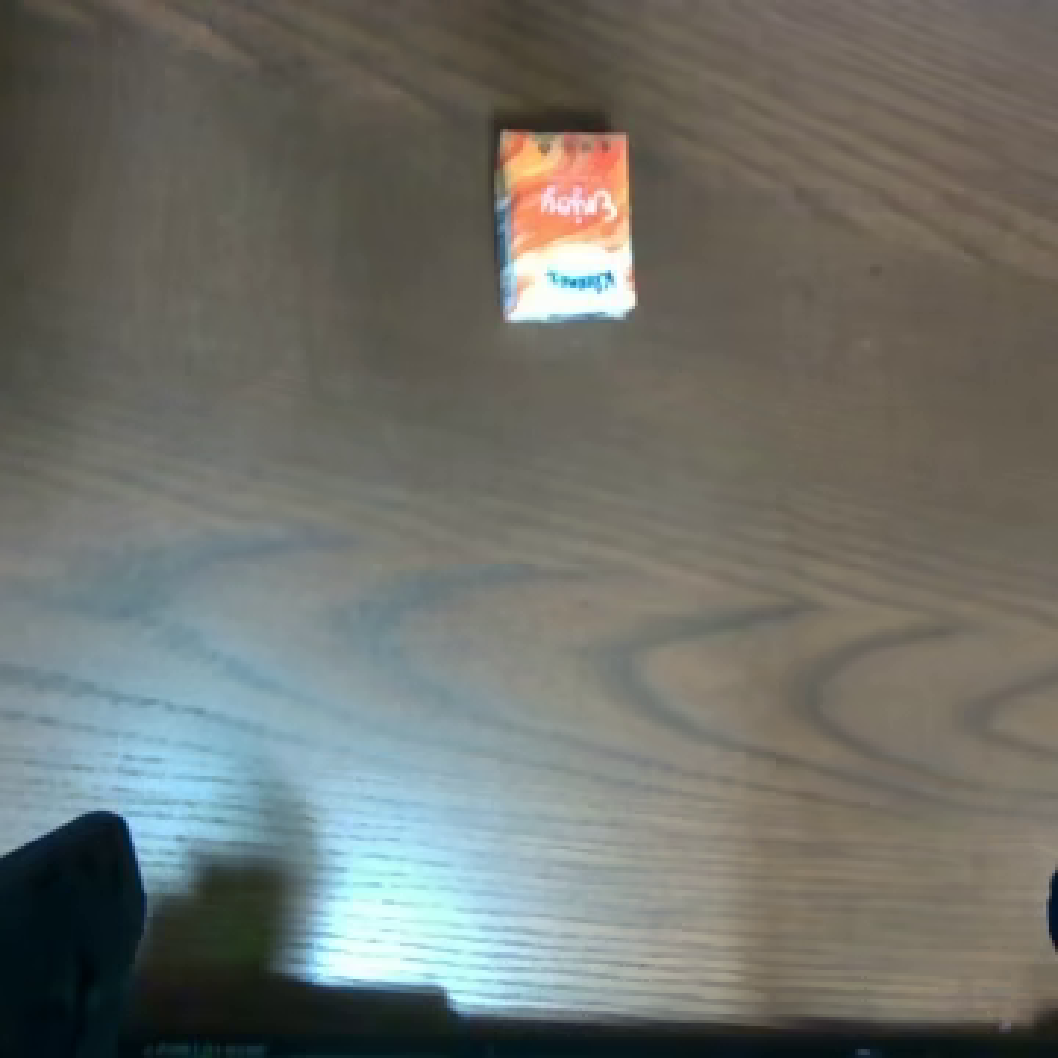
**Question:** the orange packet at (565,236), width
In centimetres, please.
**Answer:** 5.3 cm

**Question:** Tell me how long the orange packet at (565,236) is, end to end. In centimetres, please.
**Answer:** 7.6 cm

